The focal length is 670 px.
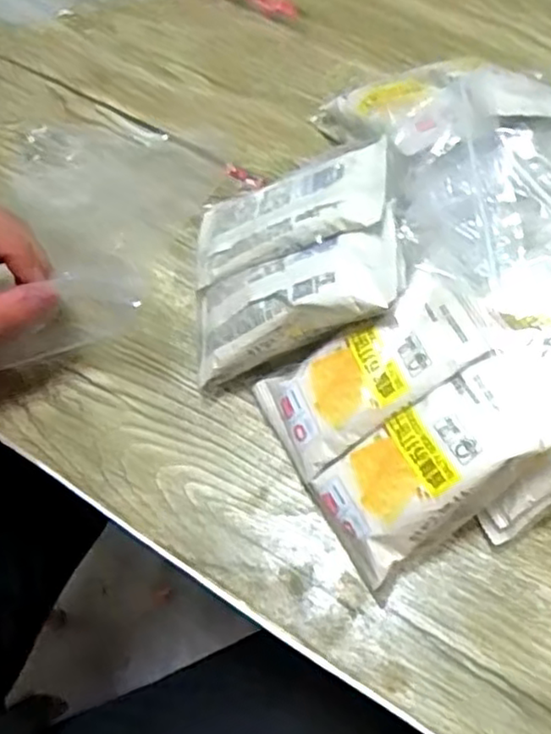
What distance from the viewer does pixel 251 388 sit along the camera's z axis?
0.394 metres

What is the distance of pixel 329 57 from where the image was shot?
0.513 meters

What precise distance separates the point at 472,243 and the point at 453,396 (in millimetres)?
77

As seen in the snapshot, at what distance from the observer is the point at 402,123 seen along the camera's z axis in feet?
1.260

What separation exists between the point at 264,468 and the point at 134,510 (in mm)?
72

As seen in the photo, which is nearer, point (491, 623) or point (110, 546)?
point (491, 623)

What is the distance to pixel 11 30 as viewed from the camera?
1.807 ft

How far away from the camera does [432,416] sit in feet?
1.046

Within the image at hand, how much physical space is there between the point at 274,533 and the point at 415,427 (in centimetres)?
9.8

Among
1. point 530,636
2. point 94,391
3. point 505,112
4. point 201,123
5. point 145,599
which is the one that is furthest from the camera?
point 145,599

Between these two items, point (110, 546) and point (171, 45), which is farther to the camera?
point (110, 546)

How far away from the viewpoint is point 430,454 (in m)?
0.314

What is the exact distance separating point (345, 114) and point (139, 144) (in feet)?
0.475

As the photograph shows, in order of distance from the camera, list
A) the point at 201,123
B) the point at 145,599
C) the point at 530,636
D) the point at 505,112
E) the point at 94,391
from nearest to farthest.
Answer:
the point at 530,636 < the point at 505,112 < the point at 94,391 < the point at 201,123 < the point at 145,599

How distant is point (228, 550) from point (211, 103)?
0.322 metres

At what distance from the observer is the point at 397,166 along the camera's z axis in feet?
1.220

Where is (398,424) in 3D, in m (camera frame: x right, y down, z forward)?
(0.062, 0.029, 0.328)

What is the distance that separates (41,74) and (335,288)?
1.067 ft

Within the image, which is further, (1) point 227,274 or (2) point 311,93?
(2) point 311,93

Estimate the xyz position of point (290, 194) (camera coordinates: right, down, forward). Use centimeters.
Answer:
(1.1, -10.0, 39.3)

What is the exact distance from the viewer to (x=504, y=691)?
316 mm

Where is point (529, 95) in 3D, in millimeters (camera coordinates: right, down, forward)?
(149, -160, 379)

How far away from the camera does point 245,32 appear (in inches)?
20.93
